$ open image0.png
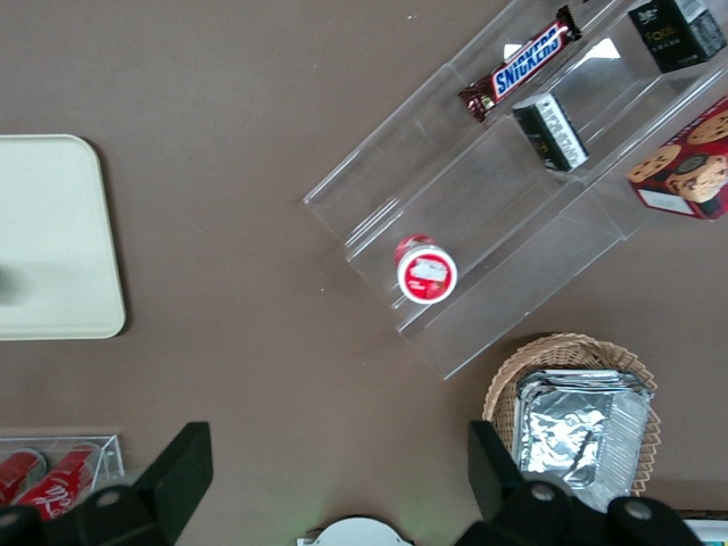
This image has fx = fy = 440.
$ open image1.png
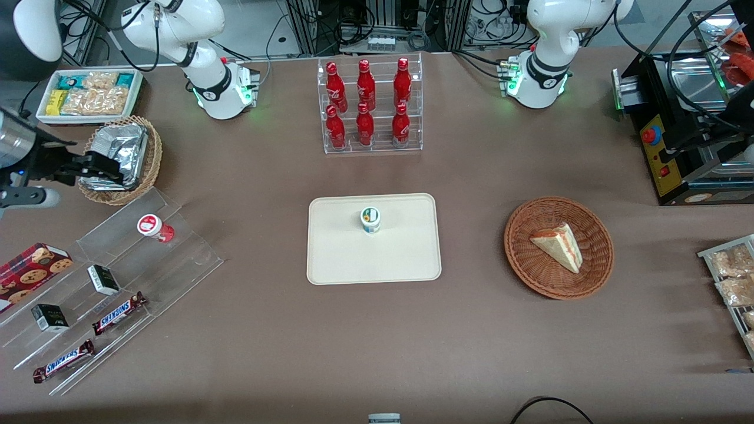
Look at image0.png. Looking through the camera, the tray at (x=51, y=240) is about 22.2 inches away.
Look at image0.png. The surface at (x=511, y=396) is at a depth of 22.4 inches.
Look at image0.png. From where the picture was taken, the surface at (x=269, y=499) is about 26.7 inches away.
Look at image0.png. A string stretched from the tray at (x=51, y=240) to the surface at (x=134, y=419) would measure 10.9 inches.
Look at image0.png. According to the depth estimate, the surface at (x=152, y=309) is 23.3 inches from the camera.
